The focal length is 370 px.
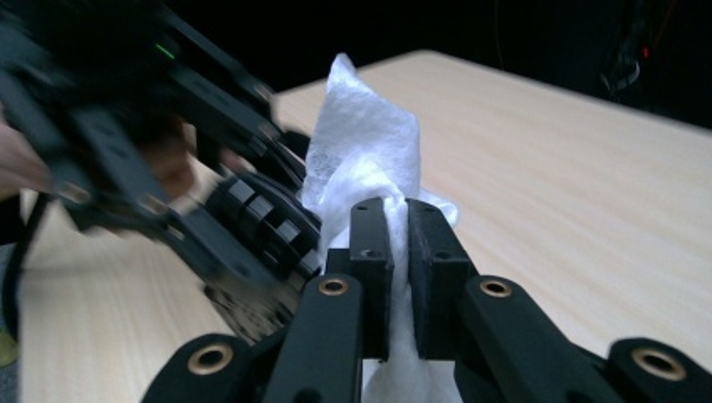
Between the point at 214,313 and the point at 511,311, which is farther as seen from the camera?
the point at 214,313

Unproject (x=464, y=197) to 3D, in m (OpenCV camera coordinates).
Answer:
(0.093, -0.003, 0.312)

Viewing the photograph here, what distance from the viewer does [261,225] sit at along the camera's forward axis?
126mm

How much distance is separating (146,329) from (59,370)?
0.157ft

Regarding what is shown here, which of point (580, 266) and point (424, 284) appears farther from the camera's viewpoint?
point (580, 266)

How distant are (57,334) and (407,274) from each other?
25.5cm

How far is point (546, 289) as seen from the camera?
0.234 m

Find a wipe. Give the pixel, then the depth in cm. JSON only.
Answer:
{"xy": [365, 151], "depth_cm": 12.1}

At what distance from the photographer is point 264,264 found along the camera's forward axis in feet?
0.420

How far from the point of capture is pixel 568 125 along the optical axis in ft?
1.295

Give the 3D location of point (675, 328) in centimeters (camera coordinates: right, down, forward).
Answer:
(18.4, 7.3, 20.8)

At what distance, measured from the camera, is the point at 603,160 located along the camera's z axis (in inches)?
13.37

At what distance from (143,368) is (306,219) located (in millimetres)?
169

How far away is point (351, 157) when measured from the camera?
12.1 cm

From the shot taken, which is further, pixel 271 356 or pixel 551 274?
pixel 551 274

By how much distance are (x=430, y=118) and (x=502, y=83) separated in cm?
14.3

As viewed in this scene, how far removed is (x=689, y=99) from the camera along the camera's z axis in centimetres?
138.1

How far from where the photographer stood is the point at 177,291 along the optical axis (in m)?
0.253
